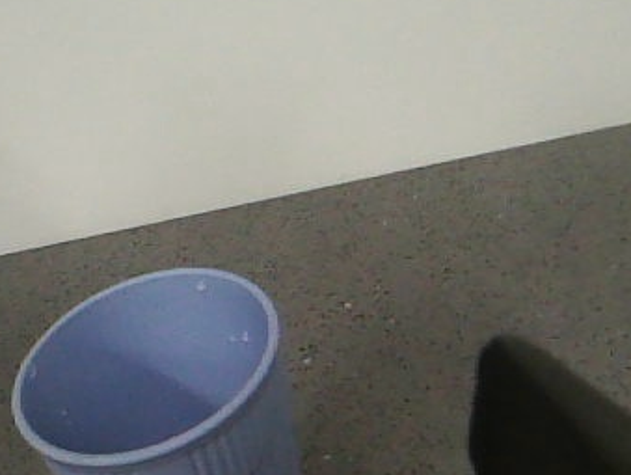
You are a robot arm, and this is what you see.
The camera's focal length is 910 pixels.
[request] i need the depth for the point at column 274, row 321
Give it in centimeters. Return JSON.
[reply] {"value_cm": 28.1}
[request] Find the distance between the point at column 432, row 218 and the camera. Give it in centimeters. Return JSON.
[reply] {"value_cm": 51.3}
[request] What is the distance between the camera and the point at column 319, row 148? Give it in centimeters. Return JSON.
[reply] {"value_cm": 53.9}
[request] Give me the range from the camera to the point at column 203, row 41. Give it in centimeters. Return JSON.
[reply] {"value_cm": 49.3}
[request] Distance from the point at column 423, row 127 to the point at column 164, row 38? Give it in centimeters. Return JSON.
[reply] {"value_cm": 15.9}
